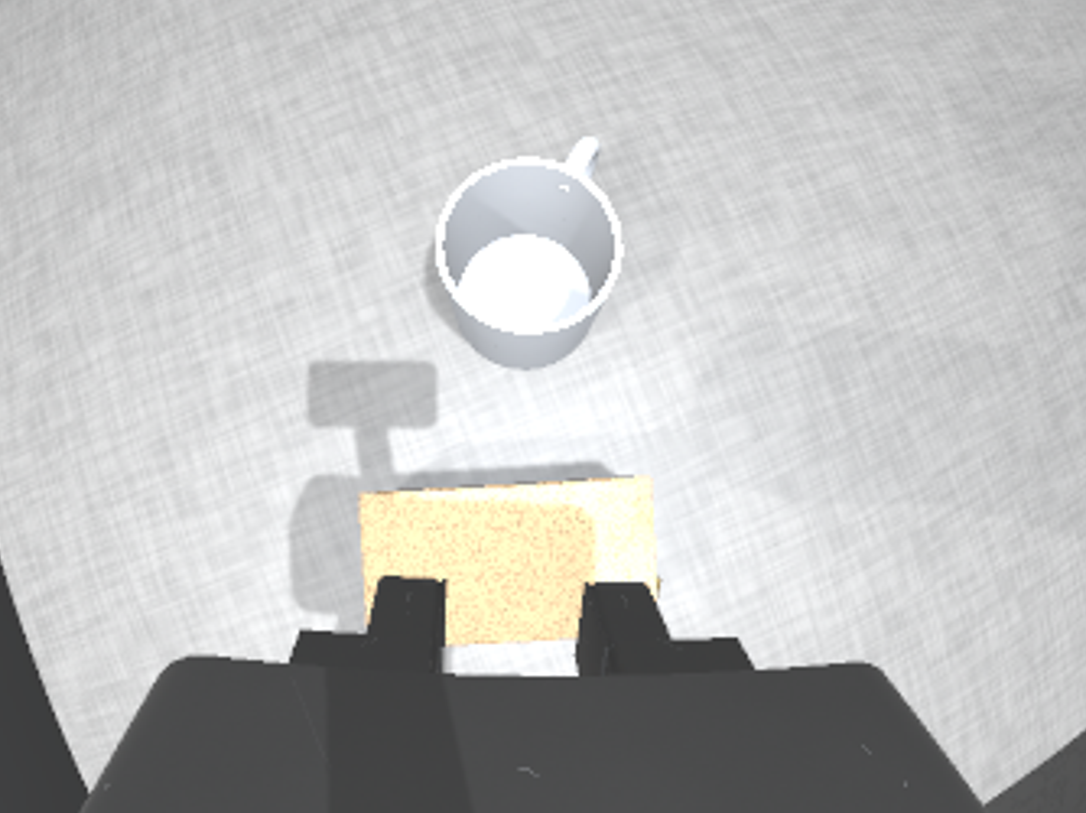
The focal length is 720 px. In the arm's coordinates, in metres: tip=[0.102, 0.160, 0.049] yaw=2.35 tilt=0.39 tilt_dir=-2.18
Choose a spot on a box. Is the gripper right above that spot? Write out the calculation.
Box: pixel (512, 551)
Spot straight below the gripper: (510, 551)
Offset right in the image ≈ 0.000 m
Offset up in the image ≈ 0.000 m
Image right, in the arm's axes = (cos(yaw), sin(yaw)) = (cos(2.35), sin(2.35)) = (-0.703, 0.711)
Image up, in the arm's axes = (-sin(yaw), cos(yaw)) = (-0.711, -0.703)
Move = offset right × image right + offset up × image up = 0.000 × (-0.703, 0.711) + 0.000 × (-0.711, -0.703) = (0.000, 0.000) m
Goal = tip + move = (0.102, 0.160) + (0.000, 0.000) = (0.102, 0.160) m
Length of the move = √(0.000² + 0.000²) = 0.000 m
Lined up (within 0.02 m)? 0.000 < 0.02, so yes
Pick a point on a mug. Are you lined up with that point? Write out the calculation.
Mug: pixel (528, 258)
Spot straight below the gripper: (510, 551)
Offset right in the image ≈ 0.005 m
Offset up in the image ≈ 0.151 m
Image right, in the arm's axes = (cos(yaw), sin(yaw)) = (cos(2.35), sin(2.35)) = (-0.703, 0.711)
Image up, in the arm's axes = (-sin(yaw), cos(yaw)) = (-0.711, -0.703)
Move = offset right × image right + offset up × image up = 0.005 × (-0.703, 0.711) + 0.151 × (-0.711, -0.703) = (-0.111, -0.103) m
Goal = tip + move = (0.102, 0.160) + (-0.111, -0.103) = (-0.009, 0.057) m
Length of the move = √((-0.111)² + (-0.103)²) = 0.151 m
Lined up (within 0.02 m)? 0.151 ≥ 0.02, so no
